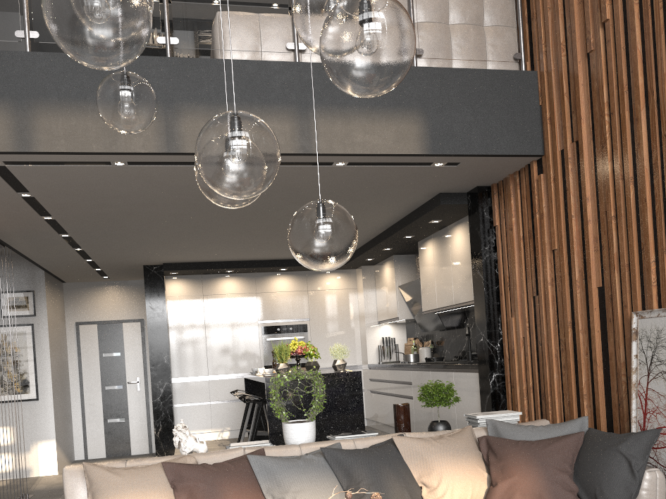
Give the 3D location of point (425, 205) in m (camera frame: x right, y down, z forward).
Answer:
(0.84, -0.39, 5.79)

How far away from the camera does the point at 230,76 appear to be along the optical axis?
4.18 meters

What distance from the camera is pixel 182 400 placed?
26.9 feet

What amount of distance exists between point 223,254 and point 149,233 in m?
1.57

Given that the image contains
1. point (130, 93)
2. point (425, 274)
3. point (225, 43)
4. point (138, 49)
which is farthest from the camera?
point (425, 274)

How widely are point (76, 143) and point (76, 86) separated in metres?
0.34

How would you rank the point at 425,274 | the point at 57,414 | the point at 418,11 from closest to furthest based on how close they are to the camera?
the point at 418,11 → the point at 425,274 → the point at 57,414

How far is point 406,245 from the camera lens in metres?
7.38

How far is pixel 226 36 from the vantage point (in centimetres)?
430

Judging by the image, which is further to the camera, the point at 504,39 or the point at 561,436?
the point at 504,39

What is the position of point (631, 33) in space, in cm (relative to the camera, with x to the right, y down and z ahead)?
(168, -119, 376)

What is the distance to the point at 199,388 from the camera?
8286mm

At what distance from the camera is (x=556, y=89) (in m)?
4.51

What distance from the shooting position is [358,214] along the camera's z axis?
19.9ft

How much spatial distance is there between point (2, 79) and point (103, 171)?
75 centimetres

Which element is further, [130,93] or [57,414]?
[57,414]

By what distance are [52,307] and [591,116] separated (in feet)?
23.0

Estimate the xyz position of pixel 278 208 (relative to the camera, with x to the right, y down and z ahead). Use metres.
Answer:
(-0.49, -0.35, 5.62)

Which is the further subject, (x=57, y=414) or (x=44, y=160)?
(x=57, y=414)

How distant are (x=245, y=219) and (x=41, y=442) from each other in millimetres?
4321

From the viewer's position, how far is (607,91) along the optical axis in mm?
3981

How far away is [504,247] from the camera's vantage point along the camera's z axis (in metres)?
5.13

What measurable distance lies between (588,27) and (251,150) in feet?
10.6
